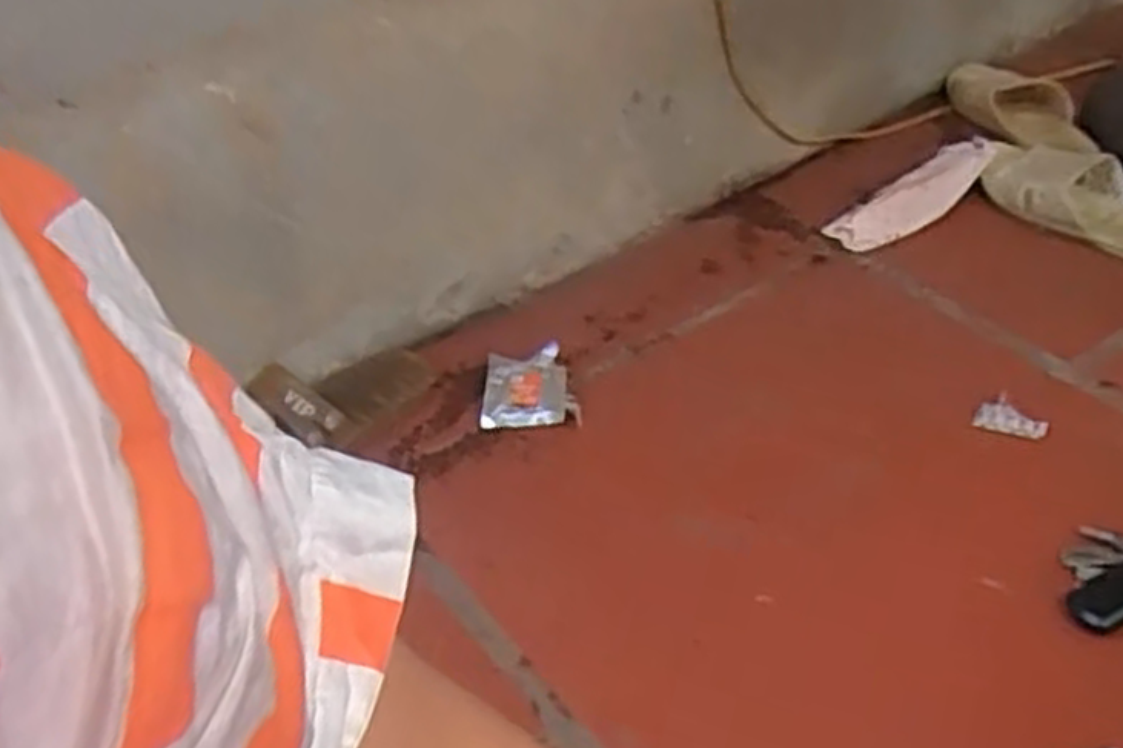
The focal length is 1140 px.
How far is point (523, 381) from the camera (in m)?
0.944
